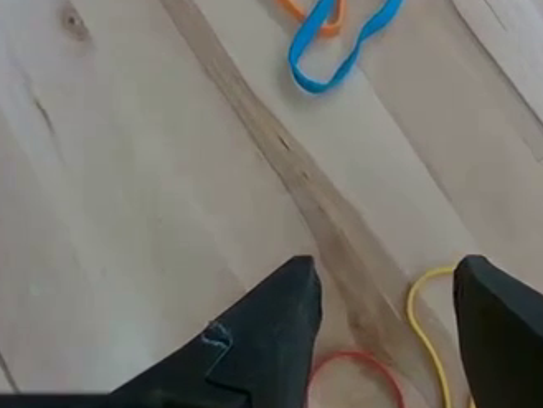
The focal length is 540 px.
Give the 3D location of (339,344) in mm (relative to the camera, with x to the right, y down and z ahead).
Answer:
(26, 53, 204)

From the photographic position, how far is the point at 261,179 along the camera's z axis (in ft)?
0.712

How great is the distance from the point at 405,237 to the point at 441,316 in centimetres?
3.4

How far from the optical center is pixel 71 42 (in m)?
0.229

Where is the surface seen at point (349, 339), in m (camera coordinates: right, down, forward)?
(0.030, 0.052, 0.205)

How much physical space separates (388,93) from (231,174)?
7.4cm

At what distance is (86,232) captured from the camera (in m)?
0.215

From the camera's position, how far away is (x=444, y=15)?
22.8 centimetres

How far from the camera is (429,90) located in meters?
0.222

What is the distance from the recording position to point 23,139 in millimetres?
222

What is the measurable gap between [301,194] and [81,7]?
4.71 inches

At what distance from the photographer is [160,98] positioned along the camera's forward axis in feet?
0.735

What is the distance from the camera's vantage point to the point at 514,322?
7.4 cm

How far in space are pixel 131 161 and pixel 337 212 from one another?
0.274 ft

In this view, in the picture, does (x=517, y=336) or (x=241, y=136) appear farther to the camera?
(x=241, y=136)

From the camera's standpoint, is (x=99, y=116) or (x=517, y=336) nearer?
(x=517, y=336)

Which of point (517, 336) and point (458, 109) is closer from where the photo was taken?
point (517, 336)

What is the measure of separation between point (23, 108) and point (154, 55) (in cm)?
5.4

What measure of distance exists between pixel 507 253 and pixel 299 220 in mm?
86

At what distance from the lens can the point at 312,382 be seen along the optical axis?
20.2 cm

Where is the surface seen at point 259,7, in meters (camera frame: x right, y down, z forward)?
(-0.004, -0.084, 0.230)
